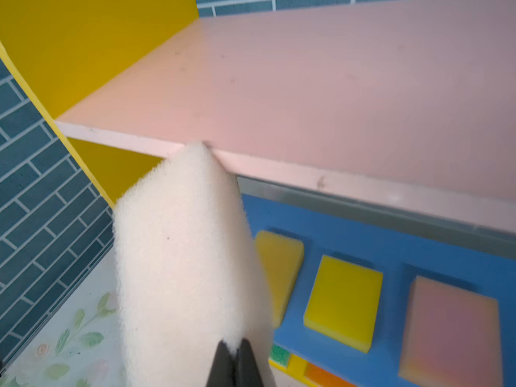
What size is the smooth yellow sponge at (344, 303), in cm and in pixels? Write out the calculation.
Physical size ≈ 8.7 cm
Edge pixels: (334, 338), (357, 265)
Size in the image = √((357 − 334)² + (338 − 265)²) = 77 px
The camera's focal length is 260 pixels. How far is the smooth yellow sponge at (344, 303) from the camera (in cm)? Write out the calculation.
Distance from the camera = focal length × physical size / size in the image = 260 × 8.7 / 77 = 29.4 cm
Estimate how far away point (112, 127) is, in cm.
16.5
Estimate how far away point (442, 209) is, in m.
0.092
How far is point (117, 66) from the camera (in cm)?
22.4
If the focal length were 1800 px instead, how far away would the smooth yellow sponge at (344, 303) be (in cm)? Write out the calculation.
Distance from the camera = focal length × physical size / size in the image = 1800 × 8.7 / 77 = 203.4 cm
